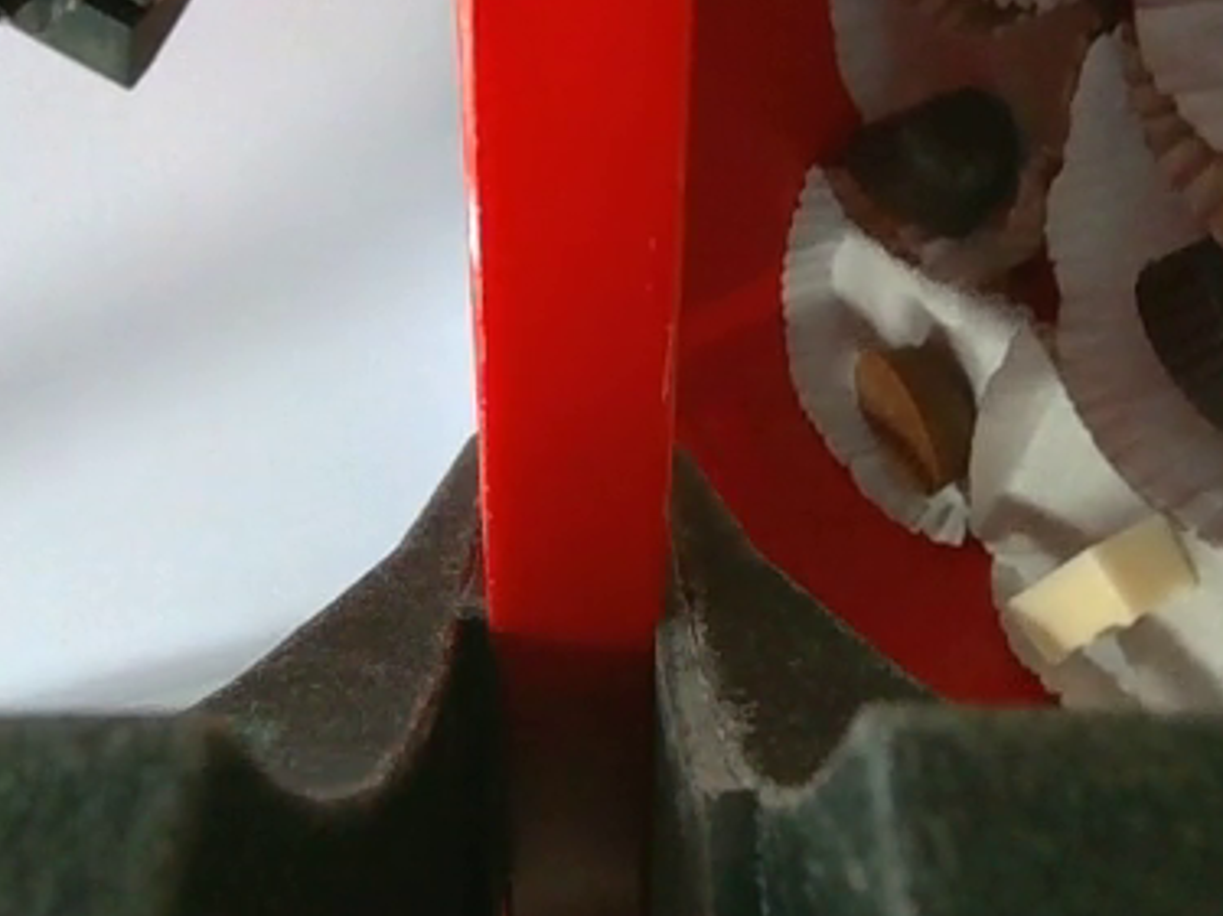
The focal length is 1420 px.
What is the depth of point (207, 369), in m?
0.630
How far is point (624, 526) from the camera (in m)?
0.087
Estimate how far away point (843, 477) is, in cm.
34.7
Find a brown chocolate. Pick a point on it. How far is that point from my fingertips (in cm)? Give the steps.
Where the fingertips would meet: pixel (578, 461), depth ≈ 15.0 cm
Brown chocolate: pixel (918, 405), depth ≈ 32.4 cm
Forward = object depth - fingertip depth = 32.4 - 15.0 = 17.4 cm
Right of the fingertips ≈ 7.6 cm
Down from the fingertips ≈ 0.5 cm
Straight-line distance = √(forward² + right² + down²) = √(17.4² + 7.6² + 0.5²) = 19.0 cm
